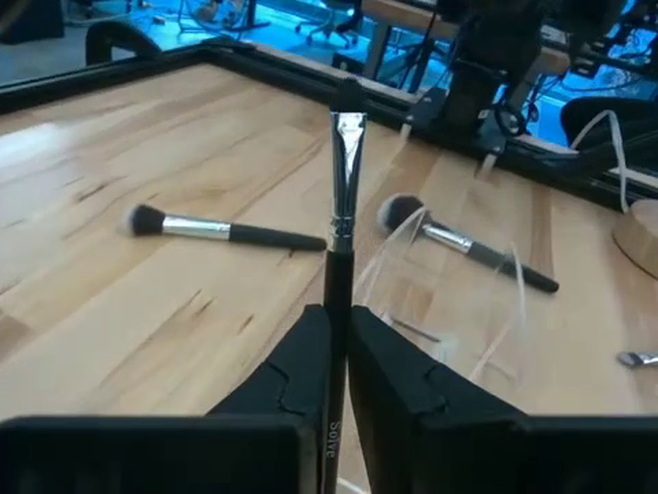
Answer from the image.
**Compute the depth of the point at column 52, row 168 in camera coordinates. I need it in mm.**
Roughly 343 millimeters

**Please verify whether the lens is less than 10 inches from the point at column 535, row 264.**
Nope

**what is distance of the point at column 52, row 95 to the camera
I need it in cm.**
Roughly 43.5 centimeters

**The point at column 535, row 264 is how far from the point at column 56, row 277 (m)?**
Roughly 0.373 meters

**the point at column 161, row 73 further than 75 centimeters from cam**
Nope

